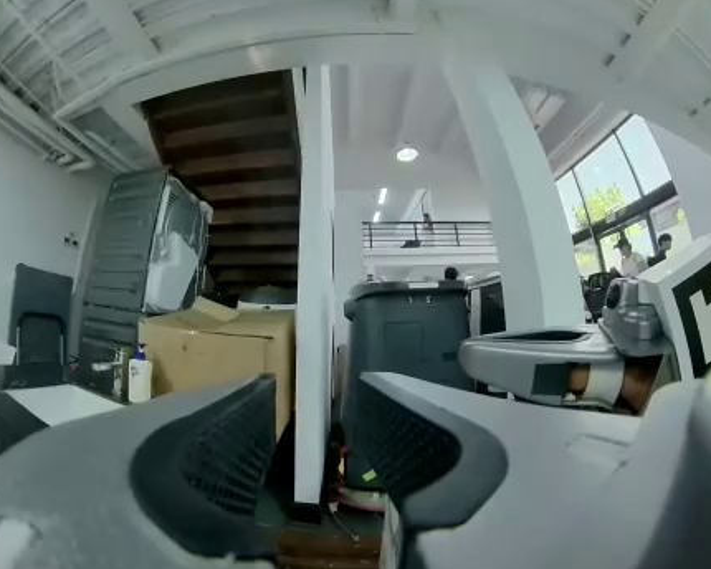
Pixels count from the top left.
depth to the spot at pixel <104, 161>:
58.7 inches
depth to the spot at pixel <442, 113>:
183.8 inches
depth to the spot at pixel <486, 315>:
51.2 inches
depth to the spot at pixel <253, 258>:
101.0 inches
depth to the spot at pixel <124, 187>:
40.4 inches
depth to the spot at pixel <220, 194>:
76.4 inches
